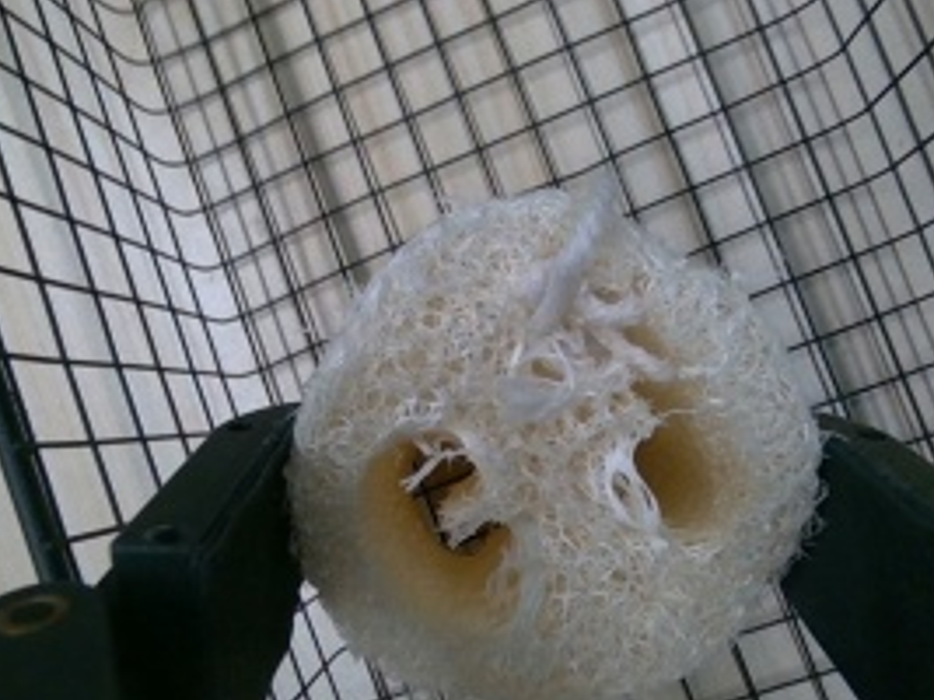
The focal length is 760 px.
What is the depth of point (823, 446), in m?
0.088
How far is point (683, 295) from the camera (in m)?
0.079
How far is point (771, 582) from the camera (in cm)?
8.6
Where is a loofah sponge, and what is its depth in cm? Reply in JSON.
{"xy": [554, 481], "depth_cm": 7.8}
